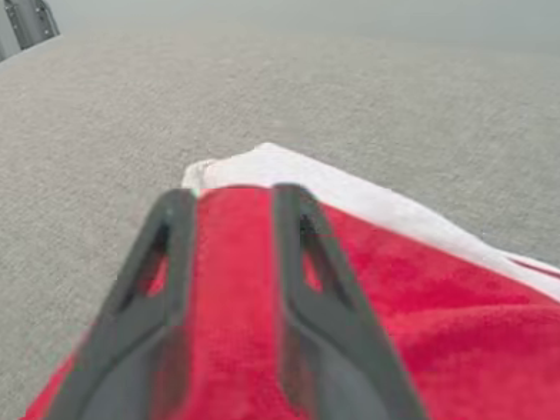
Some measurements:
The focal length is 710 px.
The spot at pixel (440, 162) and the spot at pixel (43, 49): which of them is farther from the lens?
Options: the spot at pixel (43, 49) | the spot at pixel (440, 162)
the spot at pixel (43, 49)
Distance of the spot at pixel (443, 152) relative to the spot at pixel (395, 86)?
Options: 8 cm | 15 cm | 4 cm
8 cm
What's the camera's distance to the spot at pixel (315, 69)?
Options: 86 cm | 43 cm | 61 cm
43 cm
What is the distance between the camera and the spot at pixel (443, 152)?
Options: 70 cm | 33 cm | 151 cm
33 cm
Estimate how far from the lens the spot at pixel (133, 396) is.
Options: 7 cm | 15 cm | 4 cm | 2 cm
7 cm
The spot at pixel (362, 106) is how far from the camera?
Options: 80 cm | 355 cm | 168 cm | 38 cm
38 cm
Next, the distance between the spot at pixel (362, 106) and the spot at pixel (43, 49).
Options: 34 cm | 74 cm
34 cm
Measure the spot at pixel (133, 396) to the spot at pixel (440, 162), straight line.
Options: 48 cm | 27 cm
27 cm
